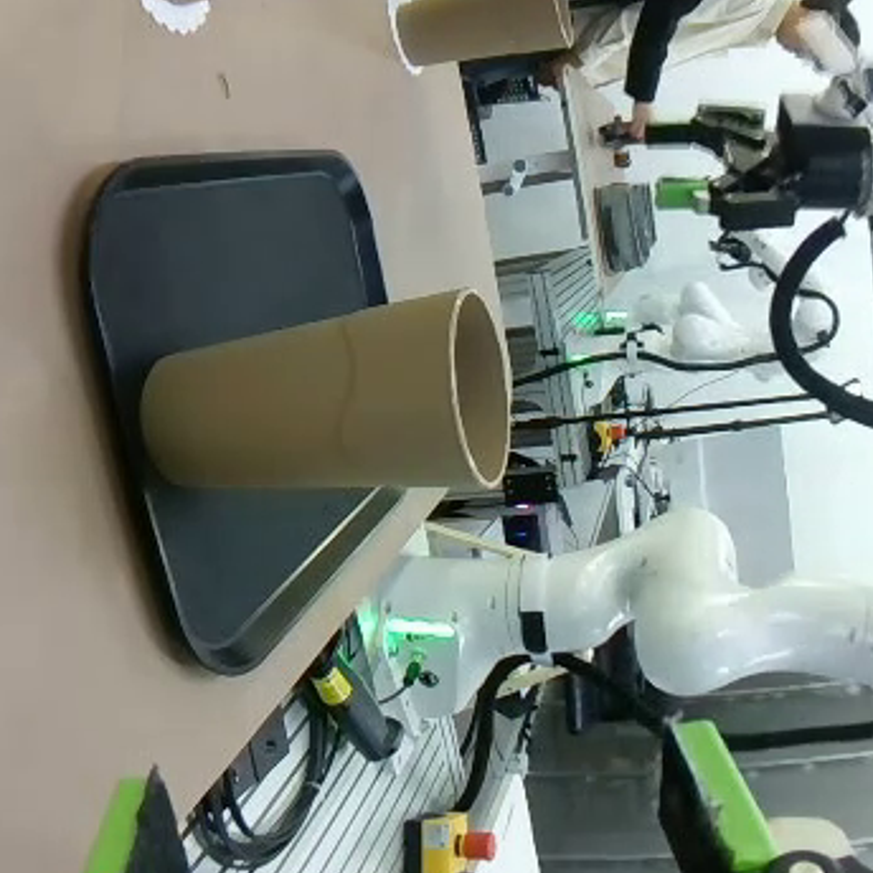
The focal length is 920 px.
is the tray cup thinner than 1 inch across
Answer yes or no.
no
Longest side of the tray cup — how long?
6.7 inches
